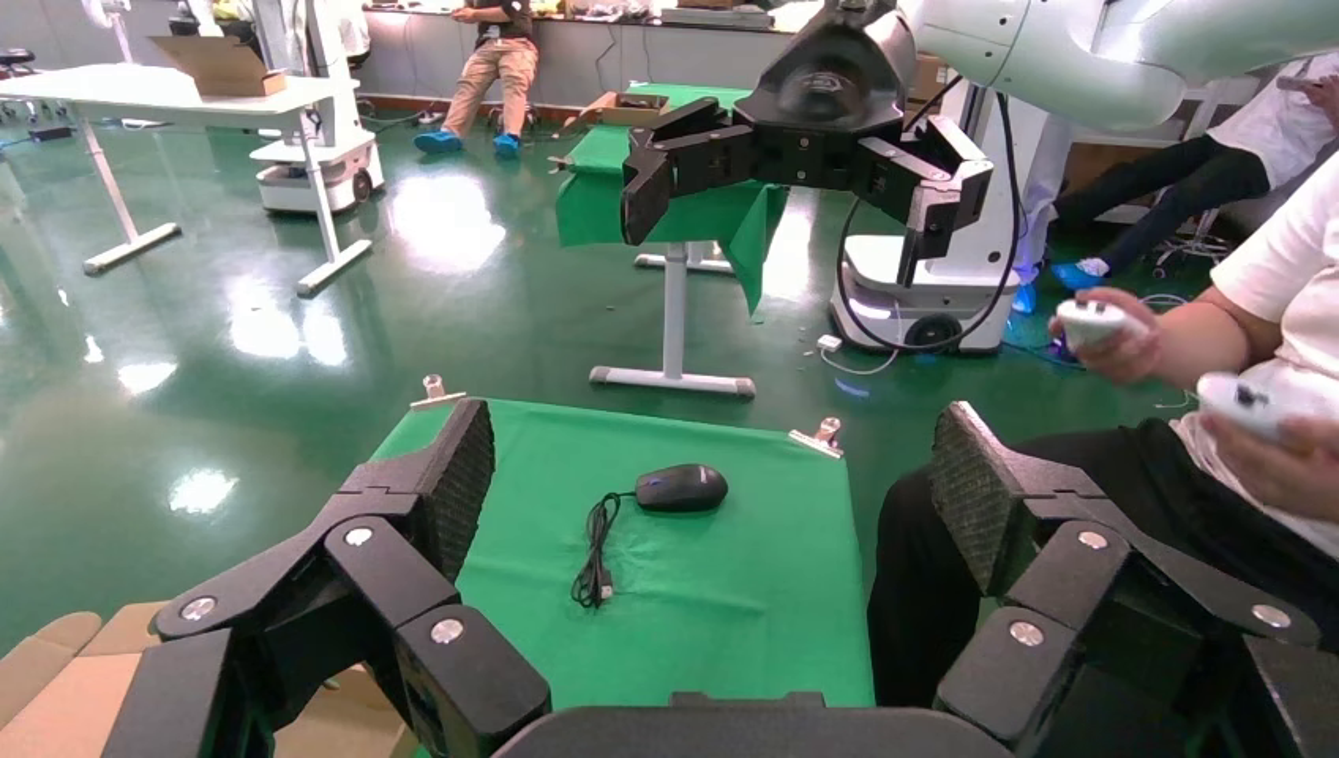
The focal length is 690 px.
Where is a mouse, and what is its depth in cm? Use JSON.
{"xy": [686, 488], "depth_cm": 78.8}
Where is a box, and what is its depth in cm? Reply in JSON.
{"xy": [229, 75], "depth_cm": 244.6}
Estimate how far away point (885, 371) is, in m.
2.547
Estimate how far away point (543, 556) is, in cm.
73.0
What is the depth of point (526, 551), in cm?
73.4
